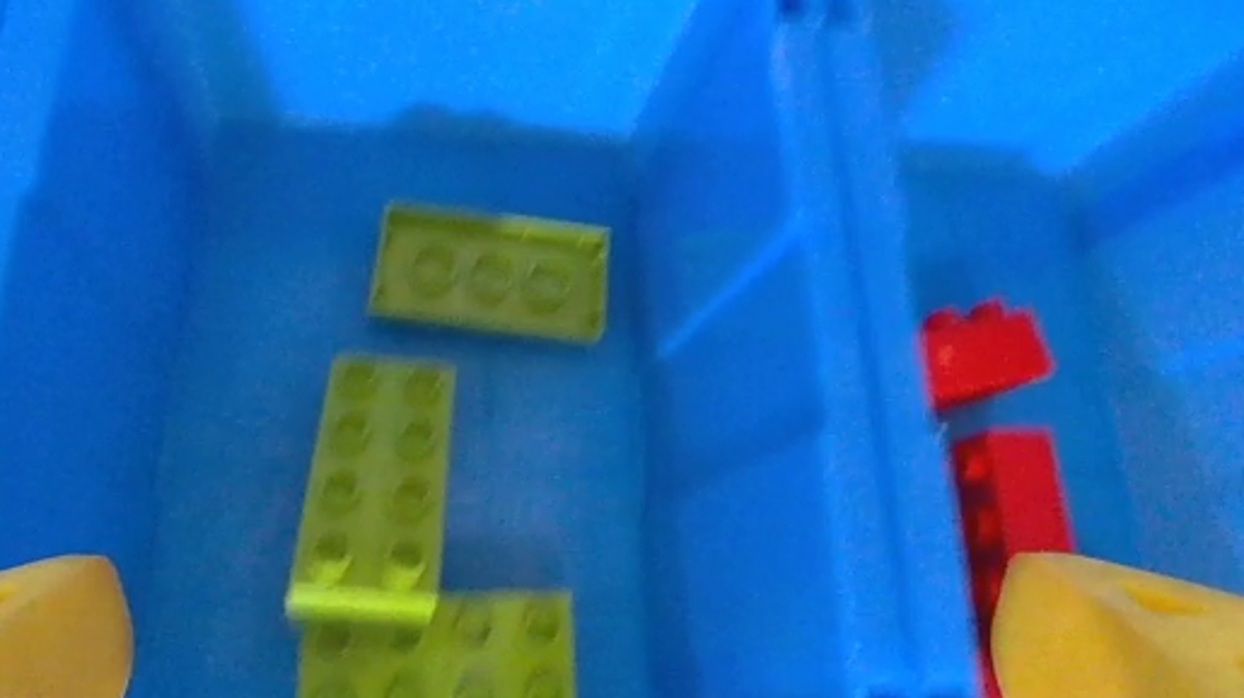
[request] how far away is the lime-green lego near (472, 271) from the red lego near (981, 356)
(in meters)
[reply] 0.144
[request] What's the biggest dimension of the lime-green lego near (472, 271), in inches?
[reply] 2.5
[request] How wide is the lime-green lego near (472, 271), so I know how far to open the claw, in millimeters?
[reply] 33
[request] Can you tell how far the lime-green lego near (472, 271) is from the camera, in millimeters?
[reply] 267
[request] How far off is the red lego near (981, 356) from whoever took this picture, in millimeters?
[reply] 262
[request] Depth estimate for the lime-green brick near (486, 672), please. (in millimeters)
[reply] 218
